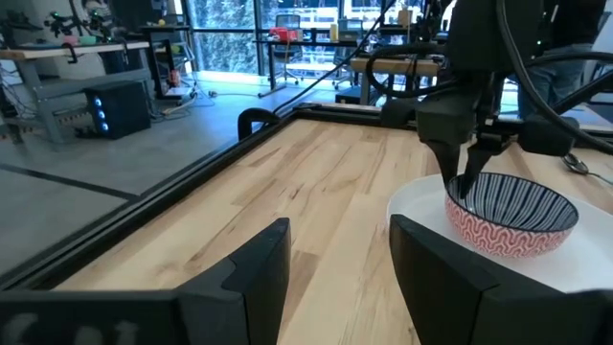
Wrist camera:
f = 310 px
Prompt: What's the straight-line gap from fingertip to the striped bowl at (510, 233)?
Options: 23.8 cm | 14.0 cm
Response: 23.8 cm

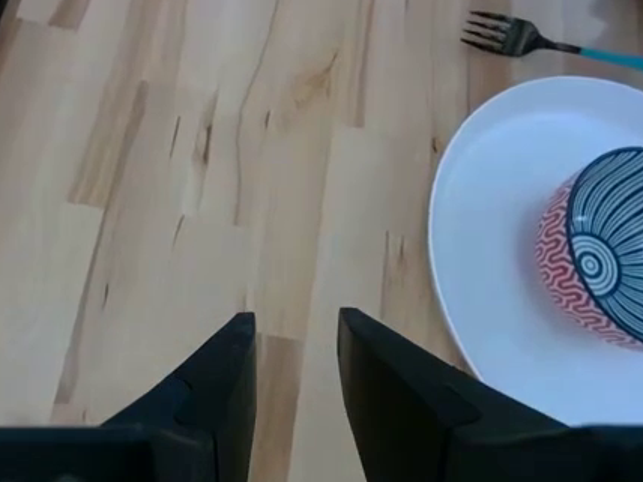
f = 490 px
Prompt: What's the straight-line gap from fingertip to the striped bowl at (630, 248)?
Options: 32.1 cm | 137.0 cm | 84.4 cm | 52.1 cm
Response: 32.1 cm

